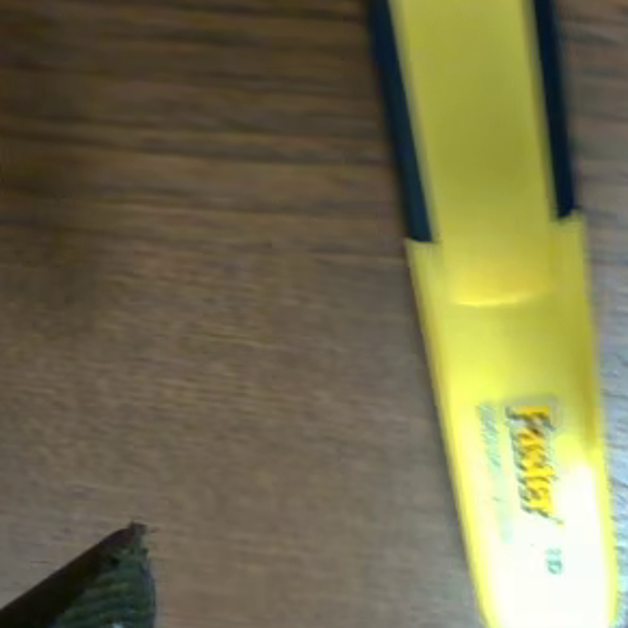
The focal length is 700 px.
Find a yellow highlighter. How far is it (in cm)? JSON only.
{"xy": [465, 26], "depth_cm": 8.5}
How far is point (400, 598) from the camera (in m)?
0.142
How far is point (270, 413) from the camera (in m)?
0.126
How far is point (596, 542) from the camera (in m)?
0.116
